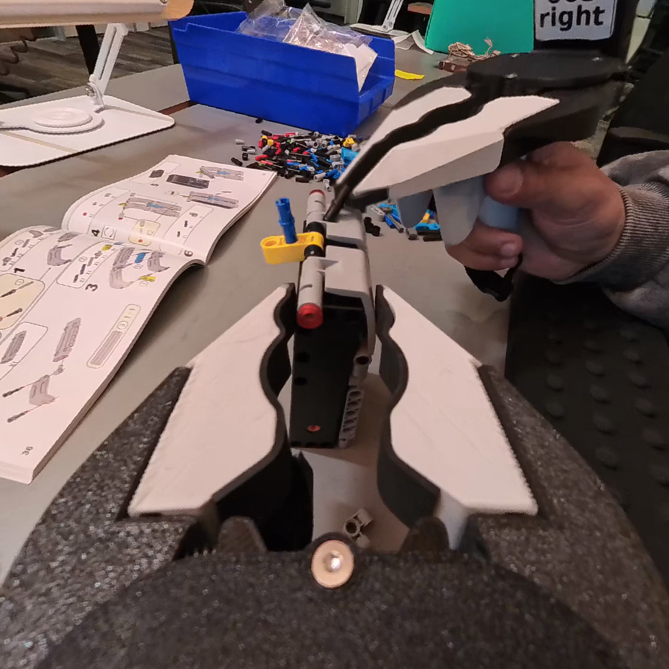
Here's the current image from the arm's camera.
Identify the one closer to the camera: the surface at (104,488) or the surface at (467,37). the surface at (104,488)
Identify the one closer to the camera: the surface at (167,212) or the surface at (363,99). the surface at (167,212)
Identify the one closer to the camera: the surface at (67,80) or the surface at (437,449). the surface at (437,449)
How far into the scene is the surface at (622,329), counting from the camera? Measure in centimetres. 25.7 centimetres
Estimate how far the surface at (104,488) lies from the surface at (467,37) in the physical scene. Measure in centimetres. 154.6 centimetres
